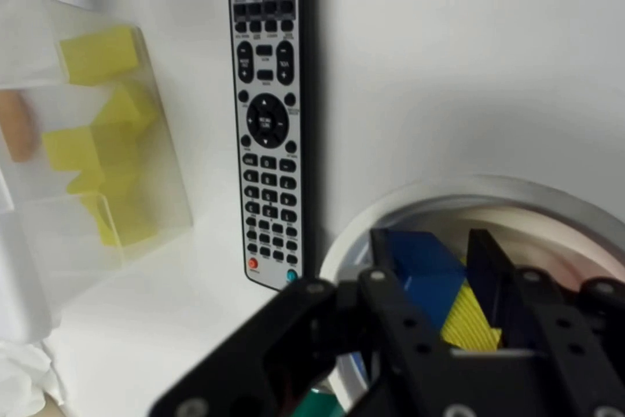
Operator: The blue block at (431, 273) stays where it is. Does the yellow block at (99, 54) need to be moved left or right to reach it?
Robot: Right
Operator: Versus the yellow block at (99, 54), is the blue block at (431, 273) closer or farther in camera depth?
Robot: Closer
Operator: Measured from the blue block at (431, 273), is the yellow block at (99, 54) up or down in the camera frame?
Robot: Up
